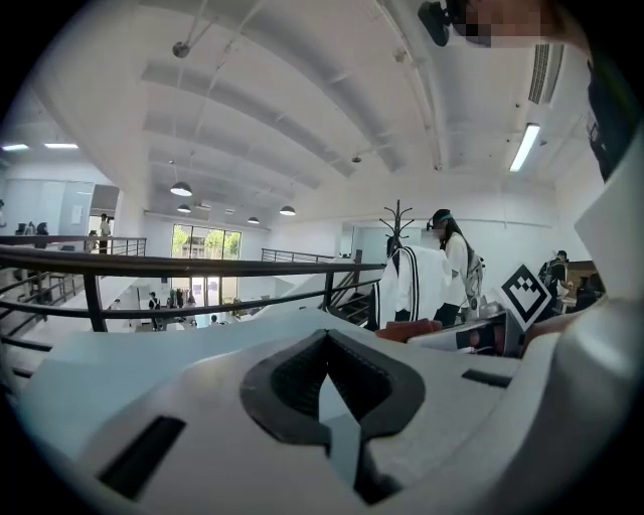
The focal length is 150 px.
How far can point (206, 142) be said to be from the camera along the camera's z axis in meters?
2.577

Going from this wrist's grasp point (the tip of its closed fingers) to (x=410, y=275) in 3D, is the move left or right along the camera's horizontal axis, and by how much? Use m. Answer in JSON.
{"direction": "right", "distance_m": 0.361}

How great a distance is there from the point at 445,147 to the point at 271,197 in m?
5.787

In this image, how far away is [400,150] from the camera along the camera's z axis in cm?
294.7

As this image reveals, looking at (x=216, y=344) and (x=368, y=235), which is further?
(x=368, y=235)

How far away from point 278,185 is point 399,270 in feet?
18.360

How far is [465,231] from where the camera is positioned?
2.781m

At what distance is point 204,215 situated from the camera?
5.046 m

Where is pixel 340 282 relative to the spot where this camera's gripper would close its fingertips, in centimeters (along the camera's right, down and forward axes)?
(42.5, 63.2, 379.2)

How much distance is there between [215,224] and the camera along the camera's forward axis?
547.5cm

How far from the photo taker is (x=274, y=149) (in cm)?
337.9

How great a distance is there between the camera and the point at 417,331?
0.533ft

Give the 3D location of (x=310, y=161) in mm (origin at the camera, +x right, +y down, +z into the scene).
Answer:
(-382, -2670, 3885)

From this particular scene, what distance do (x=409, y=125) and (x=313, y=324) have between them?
3.593m

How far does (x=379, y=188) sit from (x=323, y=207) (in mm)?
2005

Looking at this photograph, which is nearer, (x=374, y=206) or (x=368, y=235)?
(x=374, y=206)

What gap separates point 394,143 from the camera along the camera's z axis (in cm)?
269.3

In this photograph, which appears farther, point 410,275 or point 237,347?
point 410,275

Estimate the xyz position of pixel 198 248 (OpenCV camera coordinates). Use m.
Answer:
(-4.980, -0.275, 5.061)

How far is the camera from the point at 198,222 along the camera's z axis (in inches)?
193.38

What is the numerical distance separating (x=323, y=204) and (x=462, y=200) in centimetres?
411.5

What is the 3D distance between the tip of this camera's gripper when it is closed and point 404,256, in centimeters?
61.2

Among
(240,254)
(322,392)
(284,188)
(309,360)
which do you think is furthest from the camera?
(240,254)

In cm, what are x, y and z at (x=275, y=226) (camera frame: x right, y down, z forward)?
(-223.9, -133.8, 674.6)

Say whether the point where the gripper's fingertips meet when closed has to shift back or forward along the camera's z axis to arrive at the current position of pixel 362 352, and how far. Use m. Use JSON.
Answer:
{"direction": "back", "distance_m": 0.036}

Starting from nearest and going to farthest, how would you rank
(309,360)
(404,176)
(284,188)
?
(309,360) < (404,176) < (284,188)

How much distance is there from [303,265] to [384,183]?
4060 mm
